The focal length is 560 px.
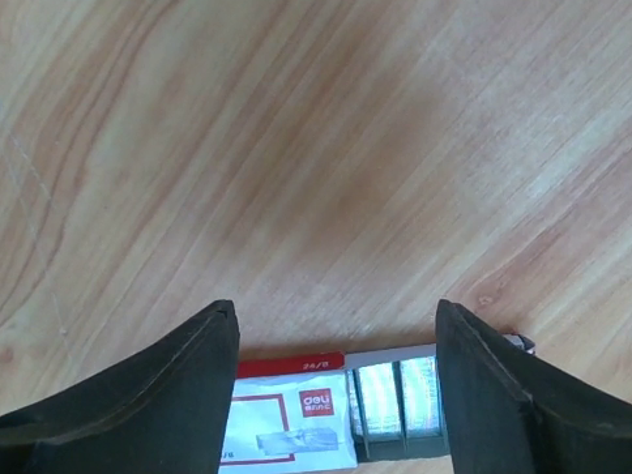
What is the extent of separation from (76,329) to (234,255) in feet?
0.20

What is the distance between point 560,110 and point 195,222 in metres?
0.11

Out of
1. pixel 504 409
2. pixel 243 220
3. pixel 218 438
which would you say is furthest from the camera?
pixel 243 220

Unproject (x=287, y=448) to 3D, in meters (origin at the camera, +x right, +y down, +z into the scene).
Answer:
(-0.009, 0.069, 0.182)

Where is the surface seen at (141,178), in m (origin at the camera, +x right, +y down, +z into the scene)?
(-0.051, -0.017, 0.166)

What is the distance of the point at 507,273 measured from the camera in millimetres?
169

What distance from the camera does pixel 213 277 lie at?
0.18 meters

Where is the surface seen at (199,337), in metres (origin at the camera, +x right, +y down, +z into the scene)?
(-0.023, 0.020, 0.113)

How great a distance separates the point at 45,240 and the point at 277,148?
0.08 meters

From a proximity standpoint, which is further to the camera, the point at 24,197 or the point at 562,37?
the point at 24,197

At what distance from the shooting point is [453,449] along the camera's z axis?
0.12m

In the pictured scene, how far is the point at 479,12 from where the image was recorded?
0.14 metres

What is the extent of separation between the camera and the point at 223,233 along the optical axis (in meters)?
0.17

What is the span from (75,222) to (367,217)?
0.09 meters

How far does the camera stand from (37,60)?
156mm

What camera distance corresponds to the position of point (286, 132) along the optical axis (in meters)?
0.16

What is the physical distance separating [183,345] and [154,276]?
72mm

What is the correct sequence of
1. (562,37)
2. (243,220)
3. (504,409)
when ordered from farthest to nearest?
1. (243,220)
2. (562,37)
3. (504,409)

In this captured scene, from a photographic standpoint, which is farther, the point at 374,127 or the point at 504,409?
the point at 374,127

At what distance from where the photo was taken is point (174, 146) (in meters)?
0.16

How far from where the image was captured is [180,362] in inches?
3.91

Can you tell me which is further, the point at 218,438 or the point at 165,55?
the point at 165,55

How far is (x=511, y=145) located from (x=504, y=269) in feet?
0.12
